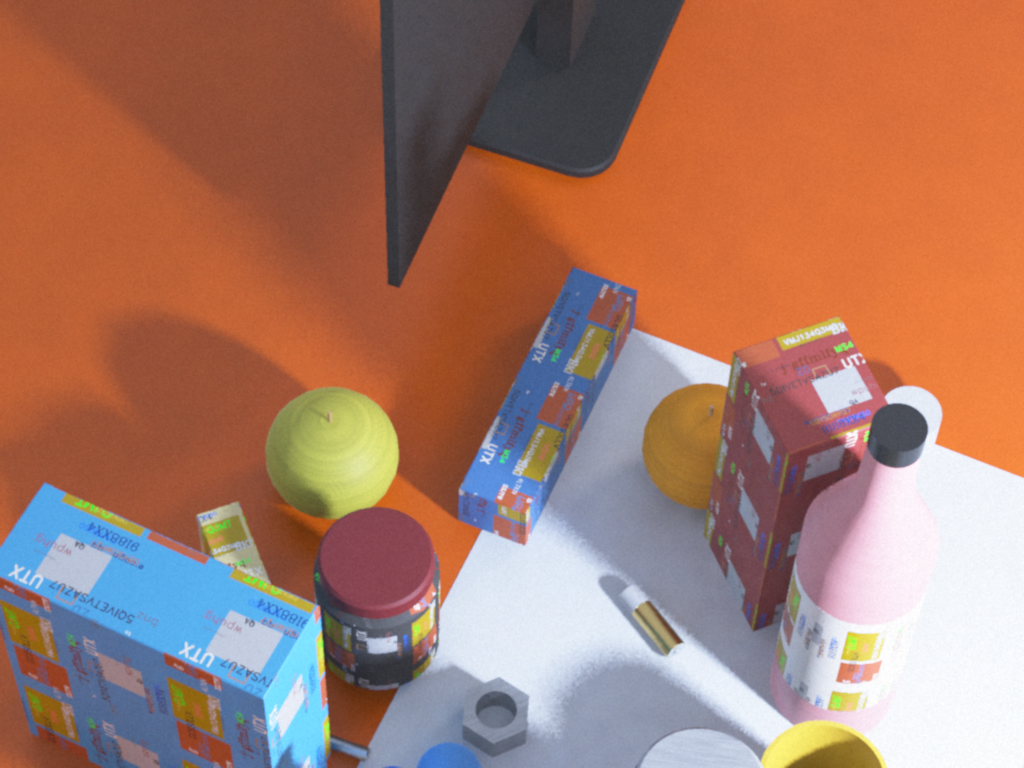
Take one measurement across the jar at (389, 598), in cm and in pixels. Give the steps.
Physical size ≈ 7.3 cm
Edge pixels: (315, 598), (439, 598)
Apparent size = 439 - 315 = 124 px
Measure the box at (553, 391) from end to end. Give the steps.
Physical size ≈ 18.8 cm
Edge pixels: (486, 530), (608, 280)
Apparent size = √((608 - 486)² + (530 - 280)²) = 278 px
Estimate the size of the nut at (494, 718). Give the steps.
Physical size ≈ 4.8 cm
Edge pixels: (492, 757), (498, 677)
Apparent size = √((498 - 492)² + (757 - 677)²) = 80 px
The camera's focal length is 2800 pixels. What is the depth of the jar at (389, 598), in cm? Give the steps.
Depth = focal length × physical size / apparent size = 2800 × 7.3 / 124 = 164.8 cm
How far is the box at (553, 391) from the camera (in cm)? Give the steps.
Depth = focal length × physical size / apparent size = 2800 × 18.8 / 278 = 189.4 cm
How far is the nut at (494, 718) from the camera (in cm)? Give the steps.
Depth = focal length × physical size / apparent size = 2800 × 4.8 / 80 = 168.0 cm
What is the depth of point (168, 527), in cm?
176.5
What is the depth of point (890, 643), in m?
1.596
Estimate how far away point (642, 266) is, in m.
1.880
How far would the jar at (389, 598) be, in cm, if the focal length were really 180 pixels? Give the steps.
Depth = focal length × physical size / apparent size = 180 × 7.3 / 124 = 10.6 cm
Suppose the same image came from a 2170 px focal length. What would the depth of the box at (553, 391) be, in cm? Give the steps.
Depth = focal length × physical size / apparent size = 2170 × 18.8 / 278 = 146.7 cm
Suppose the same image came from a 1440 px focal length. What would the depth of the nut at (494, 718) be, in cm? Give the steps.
Depth = focal length × physical size / apparent size = 1440 × 4.8 / 80 = 86.4 cm
